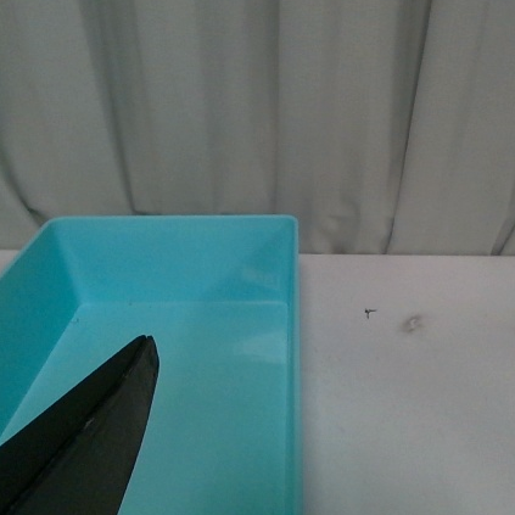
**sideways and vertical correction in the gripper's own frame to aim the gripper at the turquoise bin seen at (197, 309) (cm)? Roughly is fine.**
12 cm left / 25 cm down.

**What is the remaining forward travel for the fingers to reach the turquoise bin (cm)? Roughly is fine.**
About 33 cm.

